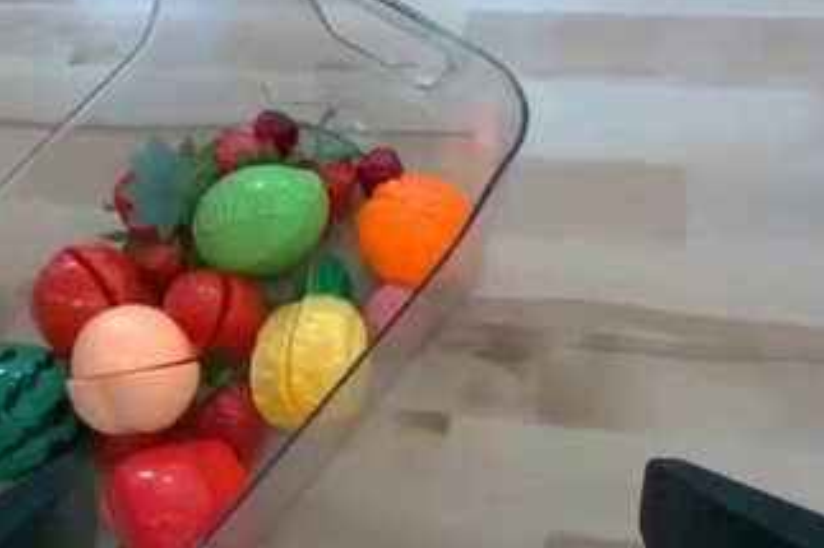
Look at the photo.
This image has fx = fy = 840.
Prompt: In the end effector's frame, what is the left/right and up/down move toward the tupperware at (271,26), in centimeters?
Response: Left 3.6 centimeters / up 6.4 centimeters.

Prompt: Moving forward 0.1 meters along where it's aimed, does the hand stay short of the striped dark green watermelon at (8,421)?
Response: Yep.

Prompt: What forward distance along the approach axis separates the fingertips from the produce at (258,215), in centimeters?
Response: 25.6 centimeters.

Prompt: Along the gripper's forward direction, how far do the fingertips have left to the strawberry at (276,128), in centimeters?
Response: 32.0 centimeters.

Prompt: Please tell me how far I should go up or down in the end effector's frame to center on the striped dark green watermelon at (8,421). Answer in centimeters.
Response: Down 8.8 centimeters.

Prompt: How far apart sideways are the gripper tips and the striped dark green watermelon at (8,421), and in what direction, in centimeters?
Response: Left 13.5 centimeters.

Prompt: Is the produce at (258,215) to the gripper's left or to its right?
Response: Left.

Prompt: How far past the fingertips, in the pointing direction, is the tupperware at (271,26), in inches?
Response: 15.4 inches.

